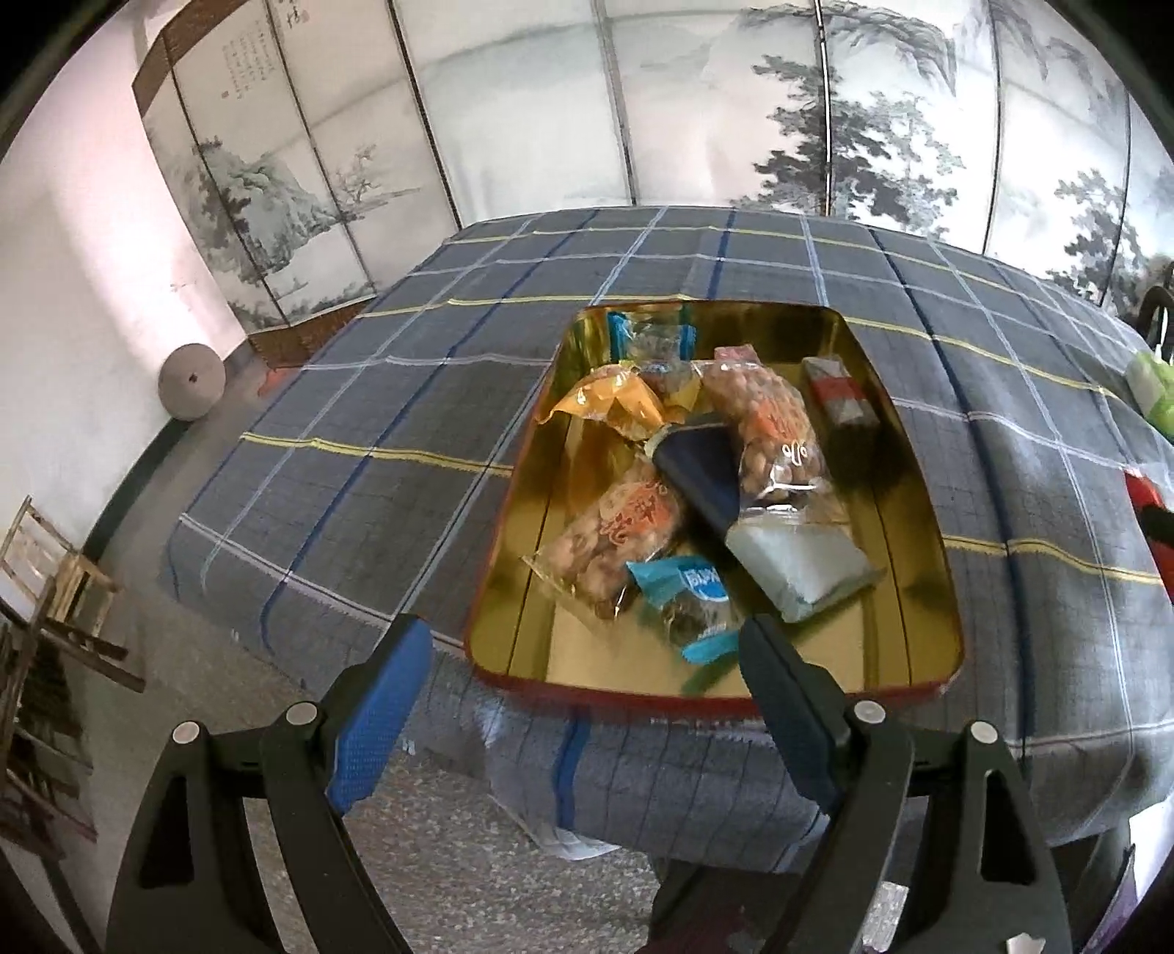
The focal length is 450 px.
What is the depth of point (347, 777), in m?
0.059
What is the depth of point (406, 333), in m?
0.412
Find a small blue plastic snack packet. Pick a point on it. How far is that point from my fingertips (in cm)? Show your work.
Where the fingertips would meet: at (584, 618), depth ≈ 13.1 cm
Small blue plastic snack packet: at (690, 597), depth ≈ 15.9 cm
Ahead = object depth - fingertip depth = 15.9 - 13.1 = 2.8 cm
Right of the fingertips ≈ 3.8 cm
Down from the fingertips ≈ 0.0 cm
Straight-line distance = √(ahead² + right² + down²) = √(2.8² + 3.8² + 0.0²) = 4.7 cm
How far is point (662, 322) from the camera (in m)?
0.268
